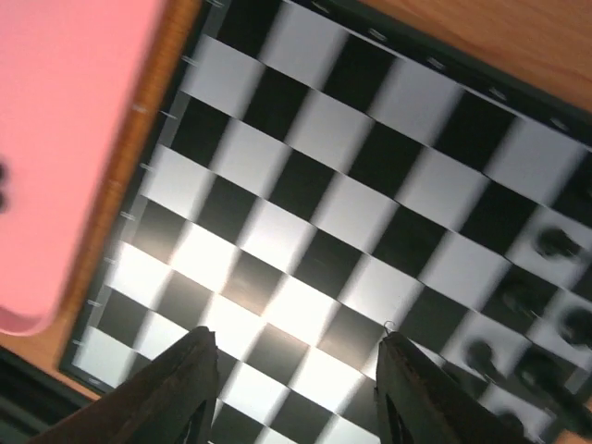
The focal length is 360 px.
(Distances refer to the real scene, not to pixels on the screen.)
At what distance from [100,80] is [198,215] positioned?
0.338 ft

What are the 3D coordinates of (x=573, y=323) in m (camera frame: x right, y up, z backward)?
(0.138, -0.051, -0.179)

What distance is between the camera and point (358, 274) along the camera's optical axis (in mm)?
197

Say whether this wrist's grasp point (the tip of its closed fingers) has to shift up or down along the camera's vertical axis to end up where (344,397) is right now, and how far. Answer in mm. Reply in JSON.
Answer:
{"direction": "down", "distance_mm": 69}

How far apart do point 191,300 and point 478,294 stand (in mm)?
161

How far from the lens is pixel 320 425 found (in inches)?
8.52

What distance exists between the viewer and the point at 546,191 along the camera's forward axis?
0.578 feet

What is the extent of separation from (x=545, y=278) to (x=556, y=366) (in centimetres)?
4.7

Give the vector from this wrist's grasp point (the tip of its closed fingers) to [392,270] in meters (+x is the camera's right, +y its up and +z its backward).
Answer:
(0.050, 0.008, -0.098)

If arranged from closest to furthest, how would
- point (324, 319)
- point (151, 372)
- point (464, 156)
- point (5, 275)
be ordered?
point (151, 372) < point (464, 156) < point (324, 319) < point (5, 275)

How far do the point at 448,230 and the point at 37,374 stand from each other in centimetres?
30.9

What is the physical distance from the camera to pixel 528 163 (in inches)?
6.90

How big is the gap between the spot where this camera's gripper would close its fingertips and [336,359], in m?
0.123

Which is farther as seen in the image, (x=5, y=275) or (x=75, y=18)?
(x=5, y=275)

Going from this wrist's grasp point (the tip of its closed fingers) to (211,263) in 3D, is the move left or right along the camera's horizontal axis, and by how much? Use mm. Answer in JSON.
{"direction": "left", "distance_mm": 50}

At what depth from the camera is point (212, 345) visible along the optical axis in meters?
0.088

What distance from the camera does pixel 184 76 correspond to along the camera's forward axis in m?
0.194

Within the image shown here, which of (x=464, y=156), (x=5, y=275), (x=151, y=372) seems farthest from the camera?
(x=5, y=275)

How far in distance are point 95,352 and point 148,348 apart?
39 mm

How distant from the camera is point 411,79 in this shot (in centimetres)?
17.8

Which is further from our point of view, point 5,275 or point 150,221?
point 5,275

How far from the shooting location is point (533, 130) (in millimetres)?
173

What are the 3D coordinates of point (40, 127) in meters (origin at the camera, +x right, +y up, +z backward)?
(-0.162, 0.060, -0.226)

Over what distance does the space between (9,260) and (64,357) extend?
7.7 cm

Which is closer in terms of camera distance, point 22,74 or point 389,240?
point 389,240

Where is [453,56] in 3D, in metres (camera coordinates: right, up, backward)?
(0.076, 0.079, -0.173)

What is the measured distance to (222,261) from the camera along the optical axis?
0.208 m
